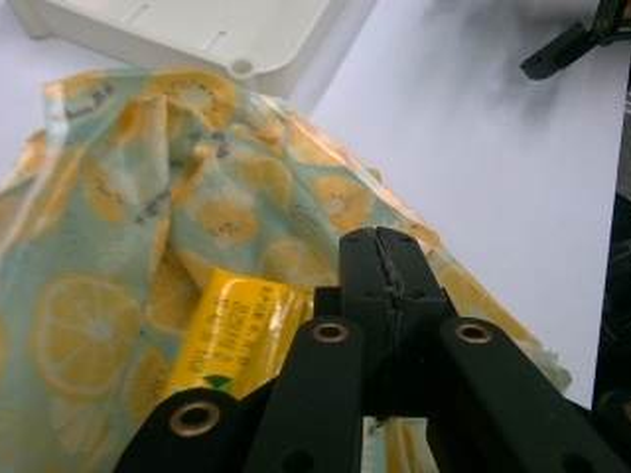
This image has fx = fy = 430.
Find which of the yellow packet at pixel (229, 330) and the spot at pixel (139, 414) lies farther from the camera.
A) the spot at pixel (139, 414) B) the yellow packet at pixel (229, 330)
Answer:
A
Find which of the spot at pixel (539, 353) and the spot at pixel (476, 71) lies farther from the camera.
A) the spot at pixel (476, 71) B) the spot at pixel (539, 353)
Answer:
A
Find which of the spot at pixel (395, 312) and the spot at pixel (332, 282) lies farther from the camera.
A) the spot at pixel (395, 312) B) the spot at pixel (332, 282)
Answer:
B
